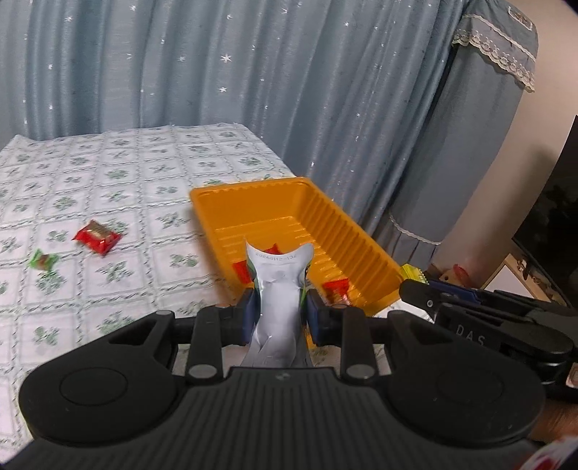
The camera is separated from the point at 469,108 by 86.4 cm.
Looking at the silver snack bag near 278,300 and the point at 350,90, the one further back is the point at 350,90.
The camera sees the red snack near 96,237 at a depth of 31.1 cm.
